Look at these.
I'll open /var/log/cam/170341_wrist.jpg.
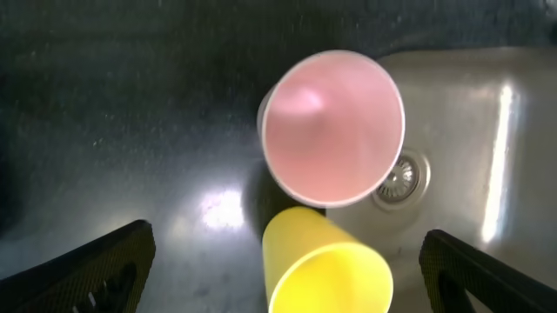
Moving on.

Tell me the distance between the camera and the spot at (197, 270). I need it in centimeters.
Around 23.0 cm.
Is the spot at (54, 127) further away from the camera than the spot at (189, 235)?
No.
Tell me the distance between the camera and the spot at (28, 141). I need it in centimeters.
Around 18.6 cm.
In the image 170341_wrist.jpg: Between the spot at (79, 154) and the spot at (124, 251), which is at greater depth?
The spot at (79, 154).
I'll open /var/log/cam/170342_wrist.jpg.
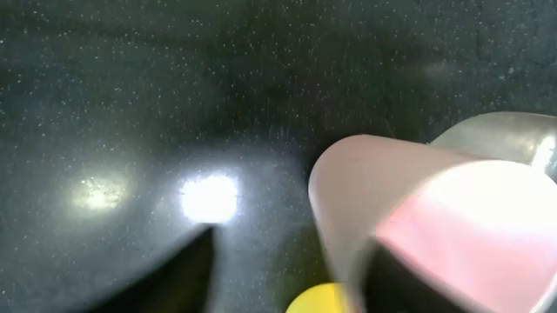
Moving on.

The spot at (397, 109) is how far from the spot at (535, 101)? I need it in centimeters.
Around 13.2 cm.
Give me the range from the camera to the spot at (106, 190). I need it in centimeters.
Around 14.1 cm.
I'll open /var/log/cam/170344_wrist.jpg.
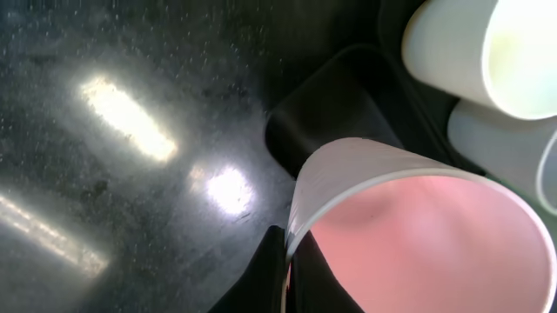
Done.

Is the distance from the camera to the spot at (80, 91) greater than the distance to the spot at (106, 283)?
No.
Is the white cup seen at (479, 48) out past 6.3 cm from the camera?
Yes.
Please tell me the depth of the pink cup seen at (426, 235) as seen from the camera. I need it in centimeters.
Around 13.3 cm.
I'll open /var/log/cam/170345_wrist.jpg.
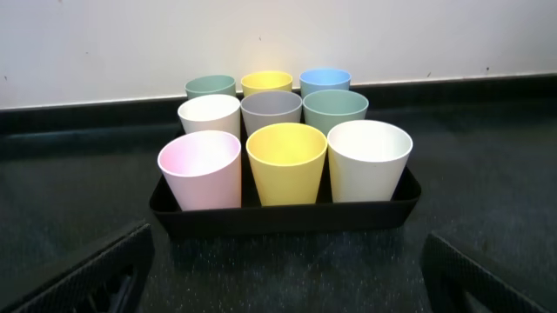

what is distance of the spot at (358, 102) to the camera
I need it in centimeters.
Around 38.9 cm.
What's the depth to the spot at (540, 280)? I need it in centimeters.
Around 23.7 cm.
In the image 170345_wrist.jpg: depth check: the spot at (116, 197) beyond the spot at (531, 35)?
No.
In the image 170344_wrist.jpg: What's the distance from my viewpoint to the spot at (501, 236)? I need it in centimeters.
Around 10.2 cm.
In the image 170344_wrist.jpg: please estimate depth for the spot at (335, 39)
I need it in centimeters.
Around 20.2 cm.
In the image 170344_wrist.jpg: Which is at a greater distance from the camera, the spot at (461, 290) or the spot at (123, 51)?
The spot at (123, 51).
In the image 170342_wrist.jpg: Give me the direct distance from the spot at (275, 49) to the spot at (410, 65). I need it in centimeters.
Around 8.8 cm.
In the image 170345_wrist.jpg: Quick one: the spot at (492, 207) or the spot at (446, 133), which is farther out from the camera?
The spot at (446, 133).
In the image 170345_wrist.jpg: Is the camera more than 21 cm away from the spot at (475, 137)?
Yes.
